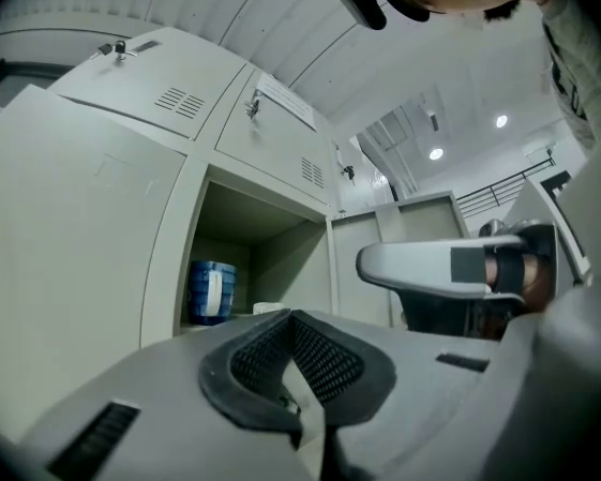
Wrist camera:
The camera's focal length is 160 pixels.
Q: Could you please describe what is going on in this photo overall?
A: A gripper with dark, textured jaws is held in front of a bank of pale lockers, one of which is open with a blue container inside. A second gripper-like device is visible on the right, with part of a person's hand near it. Ceiling lights and a railing can be seen in the background.
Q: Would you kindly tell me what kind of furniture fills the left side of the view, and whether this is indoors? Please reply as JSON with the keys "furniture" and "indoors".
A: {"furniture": "lockers", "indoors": true}
Q: How far from the camera would you say the point seen at [211, 291] is? In cm, please. Number only.
A: 18.1
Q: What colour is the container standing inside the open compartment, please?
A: The container is mainly blue.
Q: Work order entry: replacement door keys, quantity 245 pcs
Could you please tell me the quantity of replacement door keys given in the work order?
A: 245 pcs
